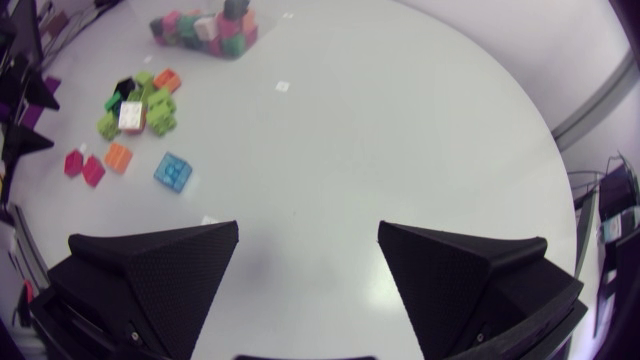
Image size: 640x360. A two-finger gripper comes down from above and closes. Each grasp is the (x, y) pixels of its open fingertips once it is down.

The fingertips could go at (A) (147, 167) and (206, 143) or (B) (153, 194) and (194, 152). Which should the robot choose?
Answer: B

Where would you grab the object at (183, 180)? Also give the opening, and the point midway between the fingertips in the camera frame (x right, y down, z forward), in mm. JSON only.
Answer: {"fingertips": [[147, 185], [208, 167]], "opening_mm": 83, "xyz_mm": [-151, 10, 222]}

